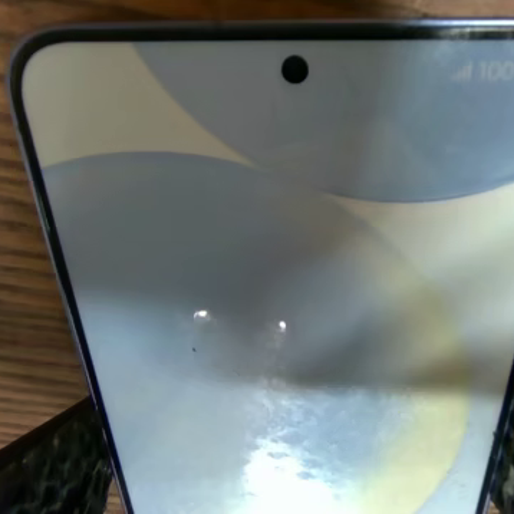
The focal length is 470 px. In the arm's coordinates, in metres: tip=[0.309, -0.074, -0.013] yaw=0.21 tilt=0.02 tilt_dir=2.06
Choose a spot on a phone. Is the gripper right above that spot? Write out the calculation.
Phone: at (300, 174)
Where the gripper would land: (304, 422)
Error right in the picture ≈ -0.001 m
Error up in the picture ≈ 0.053 m
Picture right, in the arm's axes = (cos(yaw), sin(yaw)) = (cos(0.21), sin(0.21)) = (0.978, 0.208)
Picture up, in the arm's axes = (-sin(yaw), cos(yaw)) = (-0.208, 0.978)
Move = error right × picture right + error up × picture up = -0.001 × (0.978, 0.208) + 0.053 × (-0.208, 0.978) = (-0.012, 0.052) m
New position = tip + move = (0.309, -0.074) + (-0.012, 0.052) = (0.297, -0.022) m
Length of the move = √((-0.012)² + 0.052²) = 0.053 m
Lined up (within 0.02 m)? 0.053 ≥ 0.02, so no
